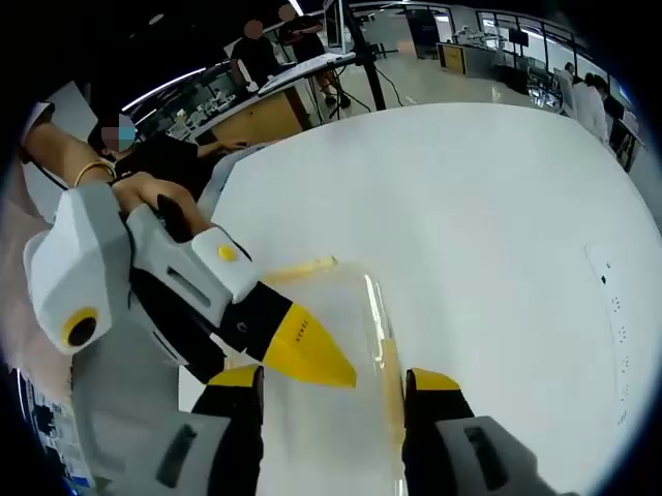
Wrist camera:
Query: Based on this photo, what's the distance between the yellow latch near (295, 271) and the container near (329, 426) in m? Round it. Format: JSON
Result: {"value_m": 0.17}
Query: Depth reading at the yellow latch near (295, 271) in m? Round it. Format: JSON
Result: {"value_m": 0.25}
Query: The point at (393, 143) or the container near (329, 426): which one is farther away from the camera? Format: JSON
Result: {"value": "point at (393, 143)"}
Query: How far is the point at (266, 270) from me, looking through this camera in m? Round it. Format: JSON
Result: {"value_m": 0.26}
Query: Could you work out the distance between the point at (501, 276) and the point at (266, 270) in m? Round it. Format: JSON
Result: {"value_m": 0.27}
